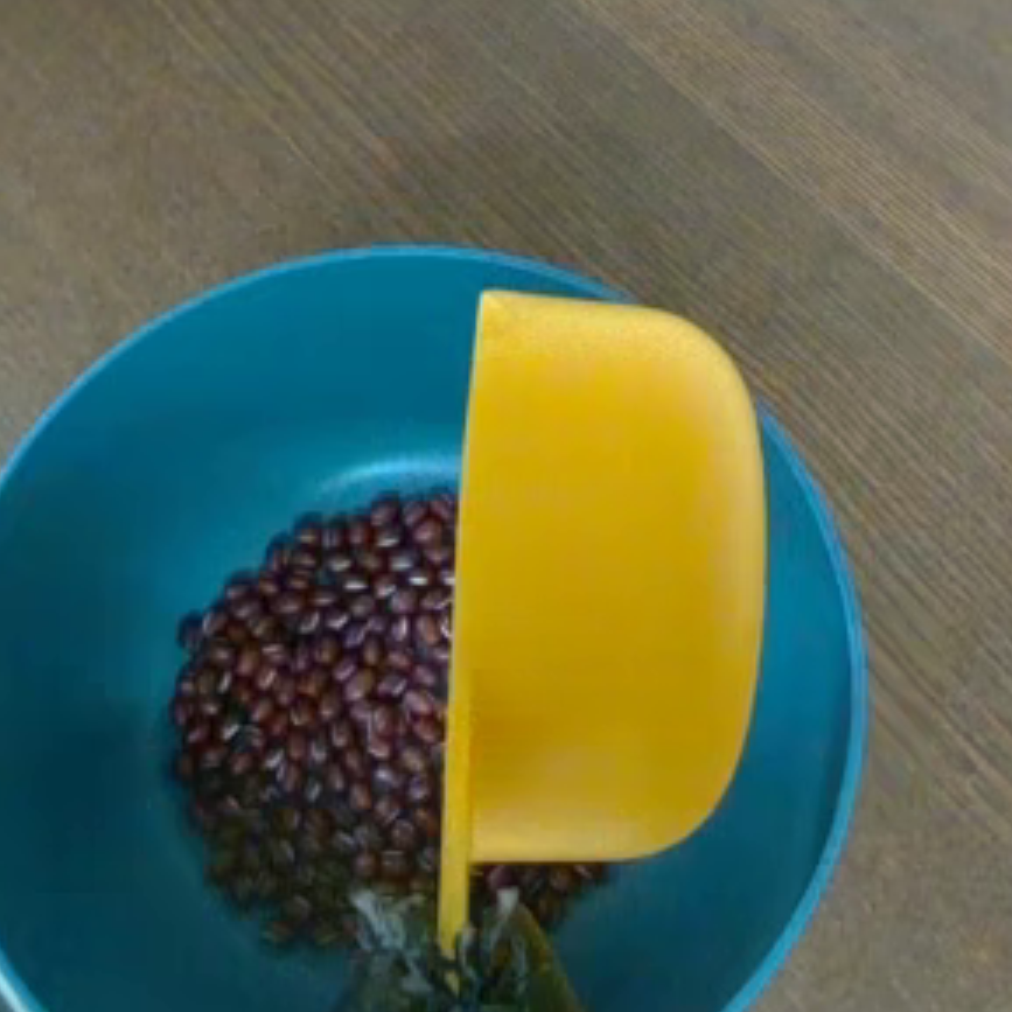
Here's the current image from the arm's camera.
what is distance of the bowl at <267, 407> to the camera
25.8 centimeters.
4 centimeters wide hole, the yellow scoop at <611, 453> pass or not
Yes or no?
Yes.
How far from the bowl at <267, 407> is the yellow scoop at <611, 453>?
16.4 centimeters.
